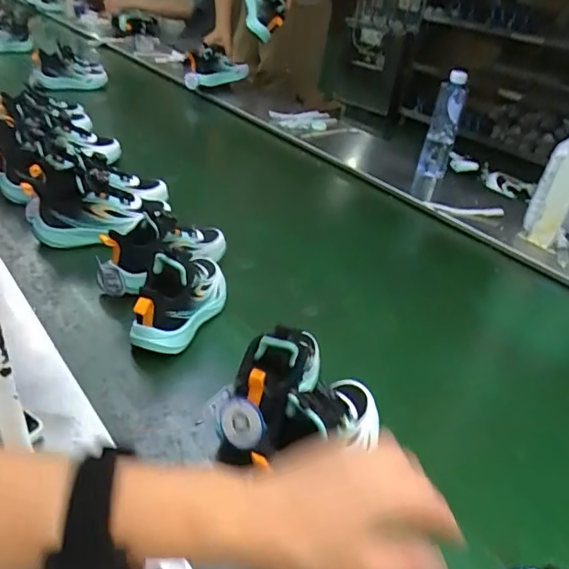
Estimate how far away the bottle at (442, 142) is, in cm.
120.6
